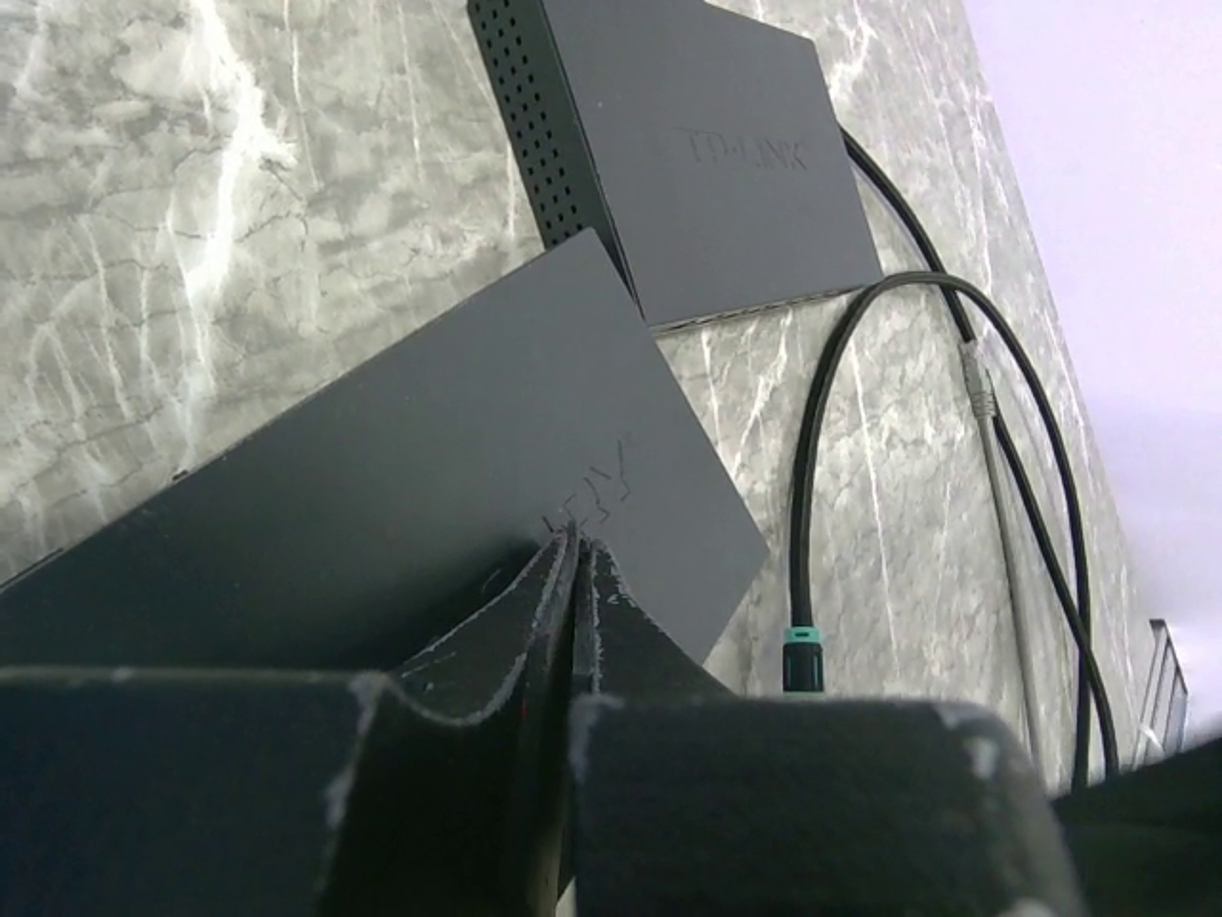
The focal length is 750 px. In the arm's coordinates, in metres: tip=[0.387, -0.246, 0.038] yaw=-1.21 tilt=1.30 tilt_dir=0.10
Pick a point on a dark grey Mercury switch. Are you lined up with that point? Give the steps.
Dark grey Mercury switch: pixel (392, 501)
Going straight down, the gripper lands at: (491, 569)
Offset right in the picture ~ -0.038 m
Offset up in the picture ~ 0.004 m
Picture right, in the arm's axes = (cos(yaw), sin(yaw)) = (cos(-1.21), sin(-1.21)) = (0.353, -0.936)
Picture up, in the arm's axes = (-sin(yaw), cos(yaw)) = (0.936, 0.353)
Move = offset right * picture right + offset up * picture up = -0.038 * (0.353, -0.936) + 0.004 * (0.936, 0.353) = (-0.010, 0.037) m
Target = tip + move = (0.387, -0.246) + (-0.010, 0.037) = (0.377, -0.209) m
Distance to move = sqrt((-0.010)**2 + 0.037**2) = 0.038 m
Lined up (within 0.02 m)? 0.038 >= 0.02, so no
